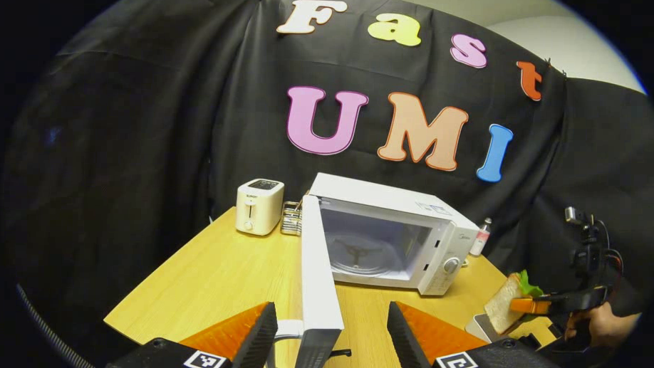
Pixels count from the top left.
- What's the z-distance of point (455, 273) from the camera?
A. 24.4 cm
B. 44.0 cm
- B. 44.0 cm
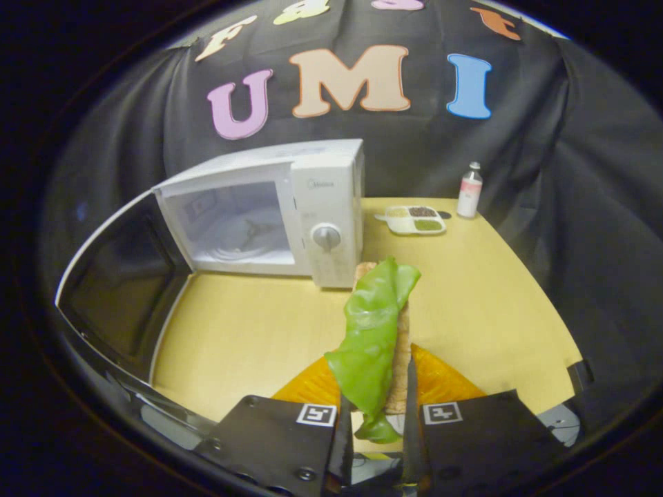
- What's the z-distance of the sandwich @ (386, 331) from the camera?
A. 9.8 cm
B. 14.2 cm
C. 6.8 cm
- A. 9.8 cm
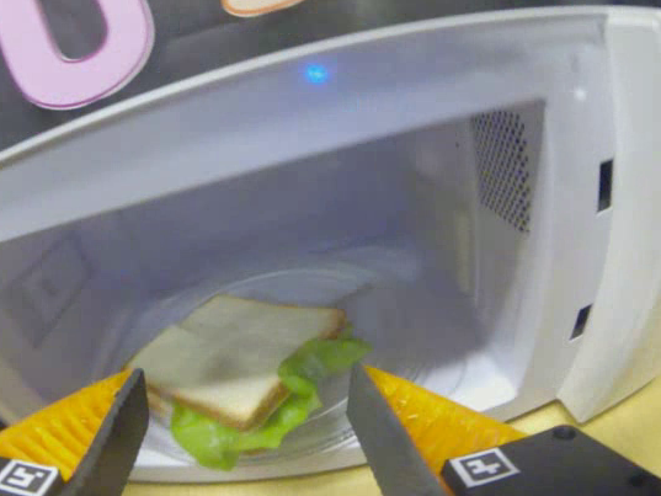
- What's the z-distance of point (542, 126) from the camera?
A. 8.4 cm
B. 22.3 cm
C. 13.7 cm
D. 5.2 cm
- C. 13.7 cm
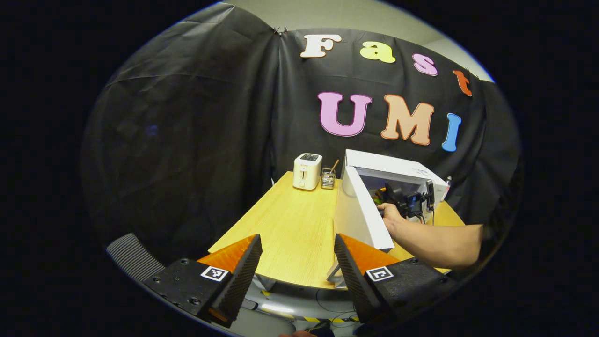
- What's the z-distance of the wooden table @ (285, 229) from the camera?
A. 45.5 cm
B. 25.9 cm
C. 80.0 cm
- A. 45.5 cm
